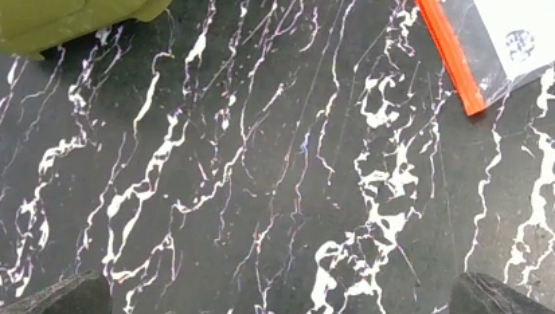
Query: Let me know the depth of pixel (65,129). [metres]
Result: 0.596 m
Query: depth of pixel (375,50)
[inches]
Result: 18.2 in
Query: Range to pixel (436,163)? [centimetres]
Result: 41.4 cm
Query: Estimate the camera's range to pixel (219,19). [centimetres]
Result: 54.3 cm
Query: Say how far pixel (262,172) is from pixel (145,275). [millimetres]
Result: 138 mm
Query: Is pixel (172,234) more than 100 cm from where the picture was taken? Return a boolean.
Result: false
